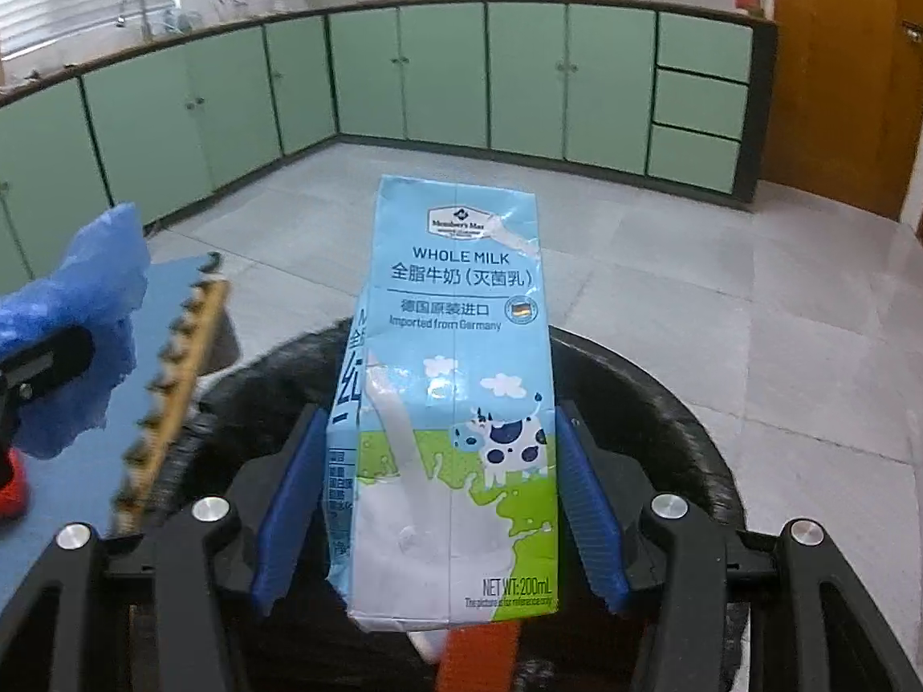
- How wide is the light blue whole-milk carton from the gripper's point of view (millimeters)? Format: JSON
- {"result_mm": 54}
